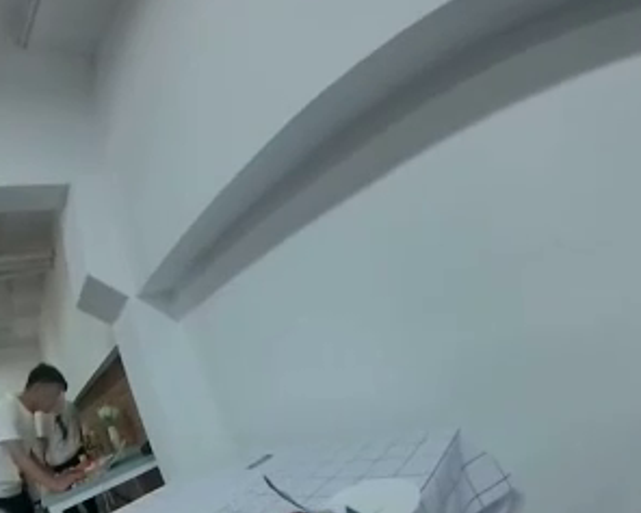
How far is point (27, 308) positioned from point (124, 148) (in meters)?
4.523

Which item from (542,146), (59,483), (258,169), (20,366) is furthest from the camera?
(20,366)

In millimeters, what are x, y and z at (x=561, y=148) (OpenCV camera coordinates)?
(411, -214, 517)

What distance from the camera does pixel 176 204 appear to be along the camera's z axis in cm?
102.9

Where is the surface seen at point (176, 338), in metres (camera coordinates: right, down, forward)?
(-0.626, 0.328, 1.316)

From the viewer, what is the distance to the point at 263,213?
98.3 centimetres

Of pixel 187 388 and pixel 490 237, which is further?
pixel 187 388

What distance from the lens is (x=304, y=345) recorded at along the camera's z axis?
88.1cm

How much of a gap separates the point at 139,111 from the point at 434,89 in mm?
1104

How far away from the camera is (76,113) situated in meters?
1.579

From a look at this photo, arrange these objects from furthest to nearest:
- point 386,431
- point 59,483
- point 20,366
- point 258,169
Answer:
point 20,366
point 59,483
point 258,169
point 386,431

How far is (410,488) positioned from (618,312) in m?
0.458

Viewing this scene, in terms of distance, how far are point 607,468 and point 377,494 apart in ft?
1.528

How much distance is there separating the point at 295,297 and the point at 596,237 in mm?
701

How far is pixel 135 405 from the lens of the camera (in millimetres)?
1907

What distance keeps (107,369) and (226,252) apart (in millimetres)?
1838

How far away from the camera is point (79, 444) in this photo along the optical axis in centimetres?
233.1

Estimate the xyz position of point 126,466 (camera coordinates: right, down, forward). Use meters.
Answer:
(-1.055, 1.036, 1.326)

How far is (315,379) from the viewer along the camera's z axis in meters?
0.855

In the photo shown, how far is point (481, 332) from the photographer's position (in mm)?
590

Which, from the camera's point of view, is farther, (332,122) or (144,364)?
(144,364)

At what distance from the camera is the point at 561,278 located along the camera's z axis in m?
0.507
